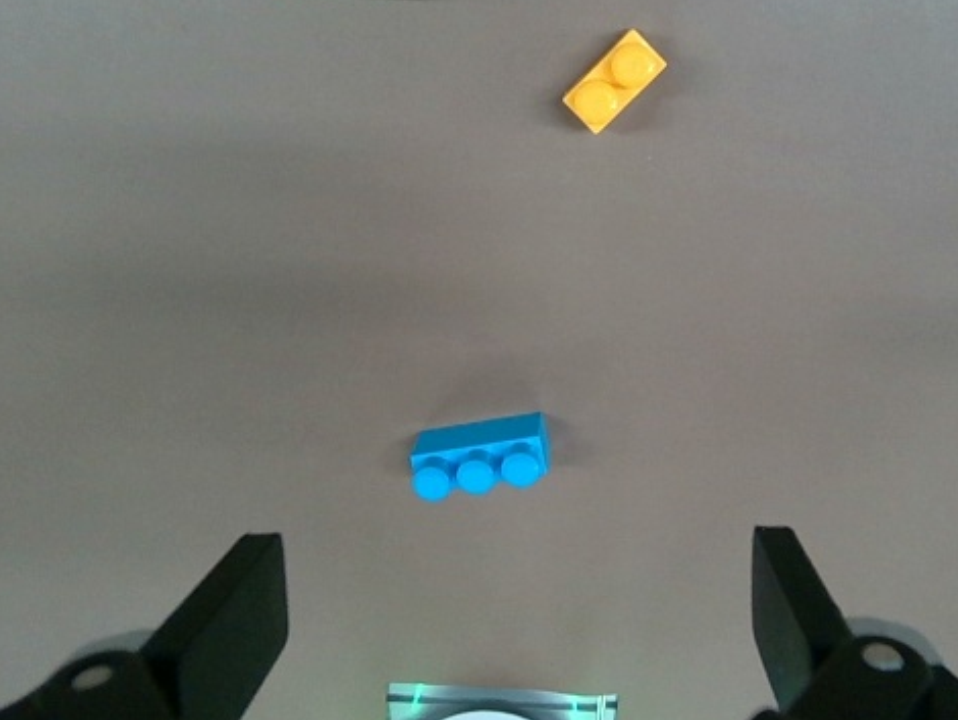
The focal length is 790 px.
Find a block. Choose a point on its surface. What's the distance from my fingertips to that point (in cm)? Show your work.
Where the fingertips would meet: pixel (523, 544), depth ≈ 16.4 cm
Block: pixel (632, 64), depth ≈ 48.5 cm
Ahead = object depth − fingertip depth = 48.5 − 16.4 = 32.1 cm
Right of the fingertips ≈ 4.7 cm
Down from the fingertips ≈ -17.3 cm
Total distance = √(ahead² + right² + down²) = √(32.1² + 4.7² + (-17.3)²) = 36.8 cm
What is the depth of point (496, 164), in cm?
54.6
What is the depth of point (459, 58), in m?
0.525
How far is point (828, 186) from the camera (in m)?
0.549
